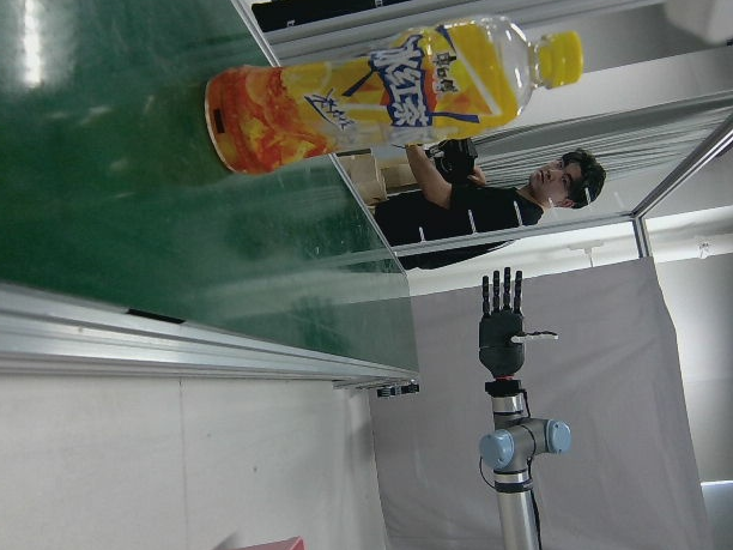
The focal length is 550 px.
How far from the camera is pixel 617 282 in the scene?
166.0cm

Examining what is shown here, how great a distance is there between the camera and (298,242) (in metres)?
0.48

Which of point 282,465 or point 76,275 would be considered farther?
point 282,465

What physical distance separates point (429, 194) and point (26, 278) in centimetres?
193.3

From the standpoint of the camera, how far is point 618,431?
1.60m

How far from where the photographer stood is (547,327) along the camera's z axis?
5.546ft

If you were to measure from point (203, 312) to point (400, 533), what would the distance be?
5.321 feet

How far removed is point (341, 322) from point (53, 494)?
31.2 cm

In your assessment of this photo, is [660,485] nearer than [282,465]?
No

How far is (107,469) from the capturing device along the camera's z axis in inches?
19.67

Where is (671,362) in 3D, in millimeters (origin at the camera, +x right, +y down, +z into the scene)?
(886, 254, 1595)

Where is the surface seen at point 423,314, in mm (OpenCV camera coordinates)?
(182, 127, 1767)

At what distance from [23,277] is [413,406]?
64.43 inches

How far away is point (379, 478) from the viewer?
1729 millimetres

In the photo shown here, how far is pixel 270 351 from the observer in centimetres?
37.6

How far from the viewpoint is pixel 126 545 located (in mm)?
511

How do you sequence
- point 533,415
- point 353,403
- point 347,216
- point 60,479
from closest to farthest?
1. point 60,479
2. point 347,216
3. point 353,403
4. point 533,415

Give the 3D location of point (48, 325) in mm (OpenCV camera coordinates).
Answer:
(-105, 17, 183)

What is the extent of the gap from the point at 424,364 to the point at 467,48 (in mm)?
1504

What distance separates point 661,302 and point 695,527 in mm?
633

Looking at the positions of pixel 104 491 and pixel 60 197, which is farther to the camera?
pixel 104 491

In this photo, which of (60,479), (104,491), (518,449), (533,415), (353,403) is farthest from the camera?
(533,415)

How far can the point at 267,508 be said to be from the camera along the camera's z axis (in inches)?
33.29
